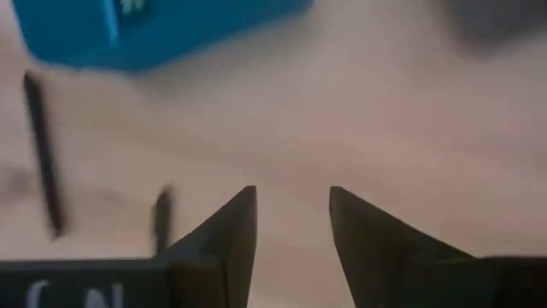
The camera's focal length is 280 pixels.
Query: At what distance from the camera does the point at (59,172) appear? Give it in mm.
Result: 242 millimetres.
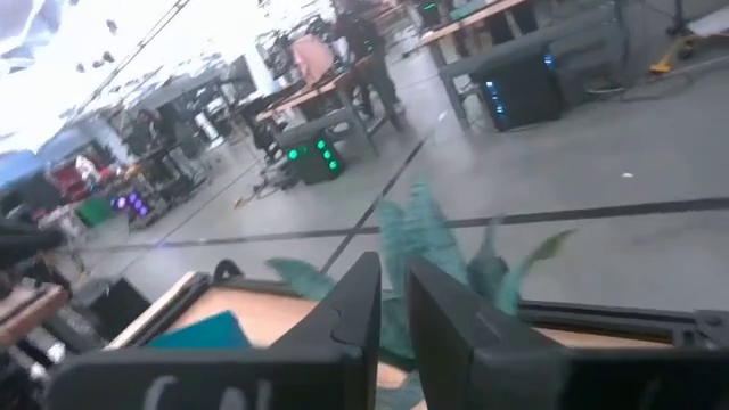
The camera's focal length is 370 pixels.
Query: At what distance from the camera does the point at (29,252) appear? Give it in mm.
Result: 412 millimetres.
